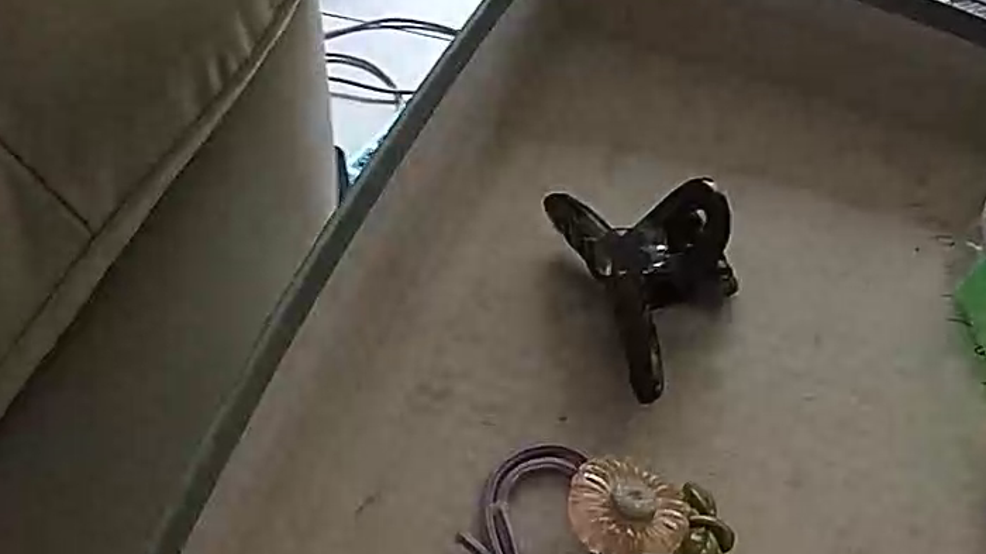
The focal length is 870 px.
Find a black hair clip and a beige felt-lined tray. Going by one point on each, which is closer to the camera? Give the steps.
Black hair clip: pixel (661, 261), depth: about 14.7 cm
Beige felt-lined tray: pixel (637, 58), depth: about 18.4 cm
Compare the depths: 14.7 < 18.4
Closer: black hair clip
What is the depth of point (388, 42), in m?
1.034
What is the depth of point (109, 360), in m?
0.405
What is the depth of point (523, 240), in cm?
16.3
